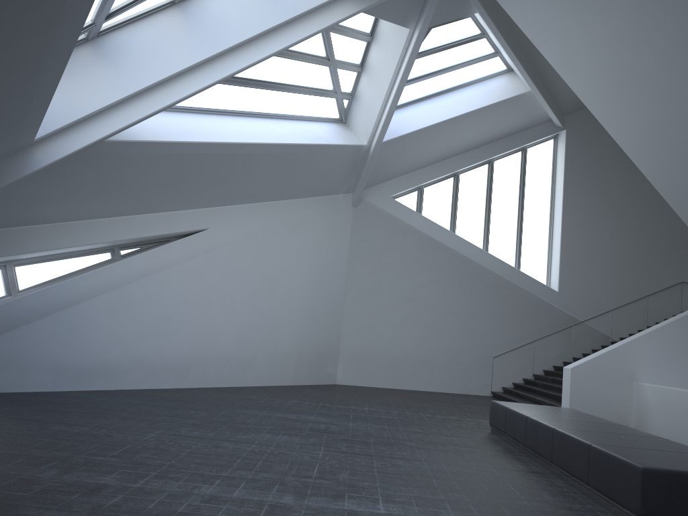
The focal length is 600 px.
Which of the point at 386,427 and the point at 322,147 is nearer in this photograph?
the point at 386,427

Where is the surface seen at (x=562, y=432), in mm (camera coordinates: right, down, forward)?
(2671, 2136, 7300)

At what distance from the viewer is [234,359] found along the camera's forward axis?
14.5 meters

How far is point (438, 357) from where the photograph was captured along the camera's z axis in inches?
756

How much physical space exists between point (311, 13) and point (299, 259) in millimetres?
7096

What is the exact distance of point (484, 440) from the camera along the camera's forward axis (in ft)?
32.1

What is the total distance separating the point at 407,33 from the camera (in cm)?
1434

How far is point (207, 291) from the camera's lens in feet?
45.0

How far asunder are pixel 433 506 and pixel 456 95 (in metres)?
15.4

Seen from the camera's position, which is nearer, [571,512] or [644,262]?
[571,512]

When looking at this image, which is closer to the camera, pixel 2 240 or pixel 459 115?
pixel 2 240

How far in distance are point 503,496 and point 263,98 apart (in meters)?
10.8

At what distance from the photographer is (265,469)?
20.5ft

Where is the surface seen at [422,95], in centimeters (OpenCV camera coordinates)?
(242, -503, 1841)

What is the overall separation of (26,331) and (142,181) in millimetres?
3509

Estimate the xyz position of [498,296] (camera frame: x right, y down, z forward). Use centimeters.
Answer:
(520, 130, 2001)

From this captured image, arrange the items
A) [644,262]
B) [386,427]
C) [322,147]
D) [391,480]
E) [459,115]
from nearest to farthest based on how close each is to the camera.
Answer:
[391,480]
[386,427]
[322,147]
[459,115]
[644,262]

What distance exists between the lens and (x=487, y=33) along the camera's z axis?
17315 millimetres

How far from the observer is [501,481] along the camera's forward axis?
6809 mm

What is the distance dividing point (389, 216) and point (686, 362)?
364 inches

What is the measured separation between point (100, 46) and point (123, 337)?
5.51 m

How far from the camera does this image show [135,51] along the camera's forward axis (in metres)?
9.77

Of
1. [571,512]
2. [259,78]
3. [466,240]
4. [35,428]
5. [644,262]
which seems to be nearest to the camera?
[571,512]
